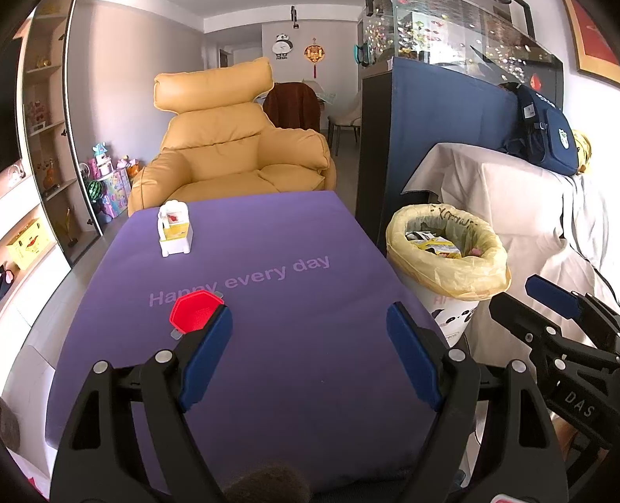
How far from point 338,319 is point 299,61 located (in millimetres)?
4688

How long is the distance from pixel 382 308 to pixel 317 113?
2.216 metres

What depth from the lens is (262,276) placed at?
1.158 feet

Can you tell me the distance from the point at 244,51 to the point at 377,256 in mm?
5842

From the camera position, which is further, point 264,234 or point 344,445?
point 264,234

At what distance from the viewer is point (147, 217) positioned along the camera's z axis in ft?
1.631

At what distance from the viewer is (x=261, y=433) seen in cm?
17.6

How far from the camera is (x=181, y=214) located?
0.398 metres

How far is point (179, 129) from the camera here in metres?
0.942

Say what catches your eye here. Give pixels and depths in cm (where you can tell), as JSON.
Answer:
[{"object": "small red cup", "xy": [193, 313], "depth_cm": 27.6}, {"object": "dark blue partition", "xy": [436, 134], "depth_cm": 64.6}, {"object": "white toy-like box", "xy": [175, 230], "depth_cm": 39.7}, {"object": "purple table", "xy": [295, 342], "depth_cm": 26.5}, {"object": "yellow liner", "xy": [448, 256]}, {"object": "yellow armchair", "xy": [232, 154], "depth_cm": 101.4}]

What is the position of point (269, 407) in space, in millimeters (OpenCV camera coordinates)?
(-40, 155, 200)

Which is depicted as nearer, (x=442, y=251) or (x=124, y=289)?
(x=124, y=289)

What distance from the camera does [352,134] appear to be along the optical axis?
3.520 m

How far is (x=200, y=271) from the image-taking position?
35.5cm

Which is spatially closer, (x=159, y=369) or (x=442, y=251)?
(x=159, y=369)

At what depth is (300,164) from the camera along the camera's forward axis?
825mm

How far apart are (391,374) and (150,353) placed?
284 mm

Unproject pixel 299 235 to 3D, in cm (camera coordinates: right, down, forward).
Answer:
(-2.0, -3.0, 44.7)
